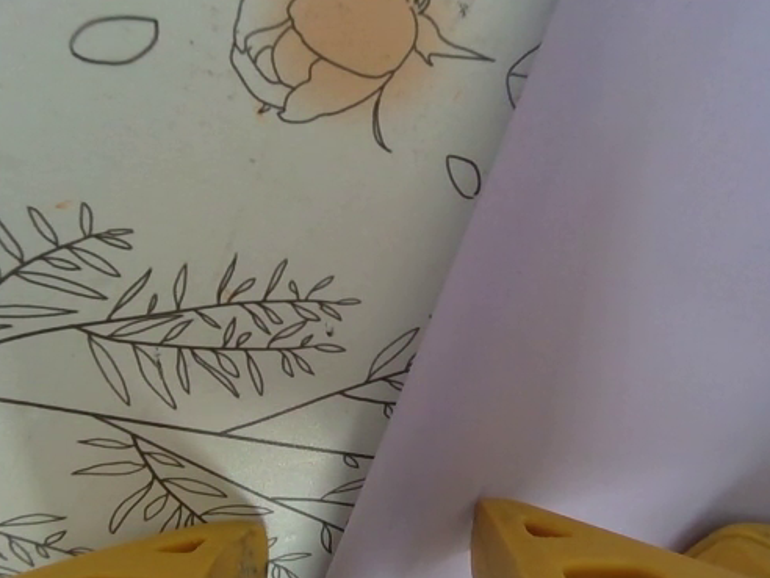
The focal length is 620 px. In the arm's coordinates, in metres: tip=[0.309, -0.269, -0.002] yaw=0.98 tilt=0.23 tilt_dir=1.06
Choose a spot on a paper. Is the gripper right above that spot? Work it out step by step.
Paper: at (636, 361)
Spot straight below the gripper: (358, 532)
Offset right in the image ~ 0.042 m
Offset up in the image ~ 0.024 m
Image right, in the arm's axes = (cos(yaw), sin(yaw)) = (cos(0.98), sin(0.98)) = (0.557, 0.830)
Image up, in the arm's axes = (-sin(yaw), cos(yaw)) = (-0.830, 0.557)
Move = offset right * image right + offset up * image up = 0.042 * (0.557, 0.830) + 0.024 * (-0.830, 0.557) = (0.003, 0.048) m
Goal = tip + move = (0.309, -0.269) + (0.003, 0.048) = (0.312, -0.221) m
Distance to move = sqrt(0.003**2 + 0.048**2) = 0.048 m
Lined up (within 0.02 m)? 0.048 >= 0.02, so no
